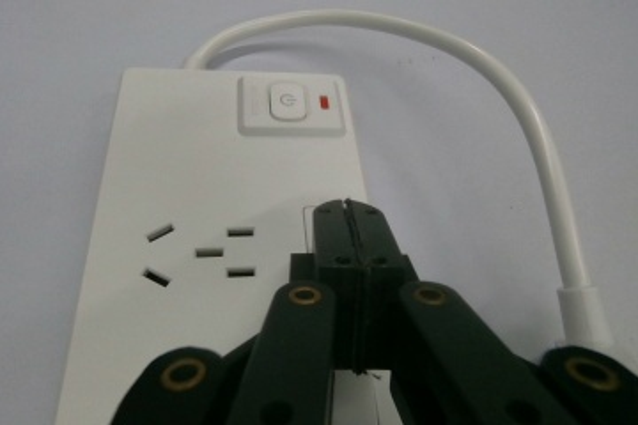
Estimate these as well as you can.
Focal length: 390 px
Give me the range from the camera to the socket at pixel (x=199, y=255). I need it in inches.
4.3 in.

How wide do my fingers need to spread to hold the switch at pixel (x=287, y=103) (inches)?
0.5 in.

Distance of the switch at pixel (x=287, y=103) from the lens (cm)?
13.9 cm.

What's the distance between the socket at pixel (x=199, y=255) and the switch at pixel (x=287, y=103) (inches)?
2.5 in.

